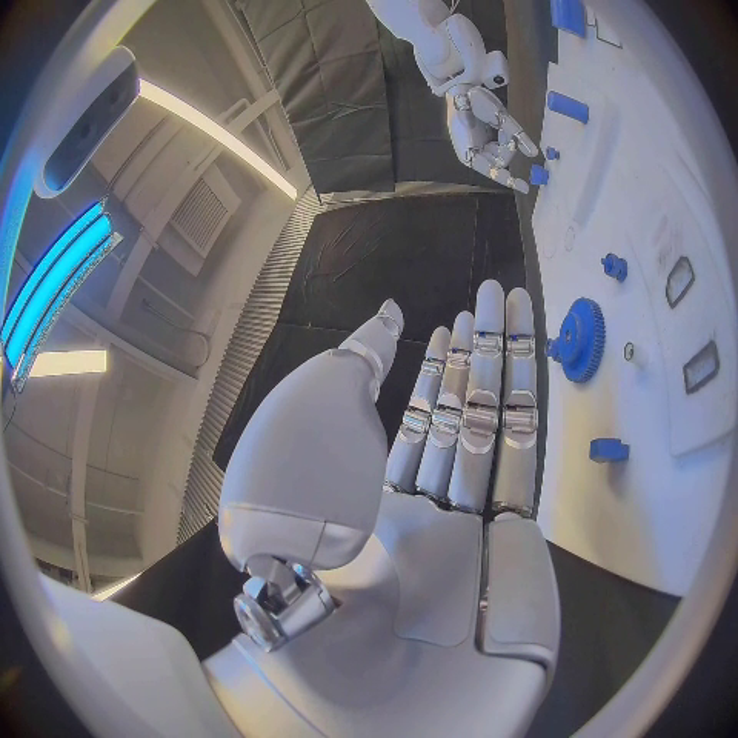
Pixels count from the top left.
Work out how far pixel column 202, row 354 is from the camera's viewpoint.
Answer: 143.6 cm
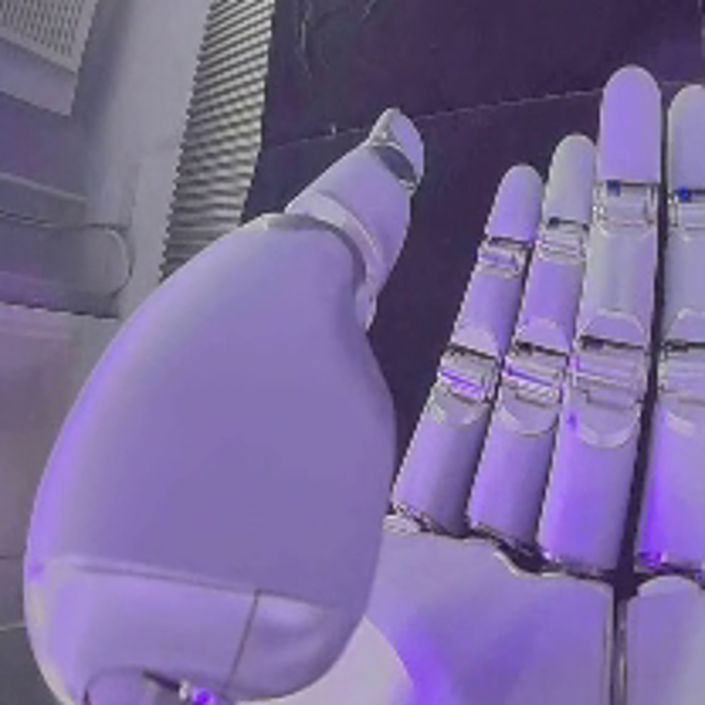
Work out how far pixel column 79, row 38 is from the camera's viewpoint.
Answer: 171.3 cm
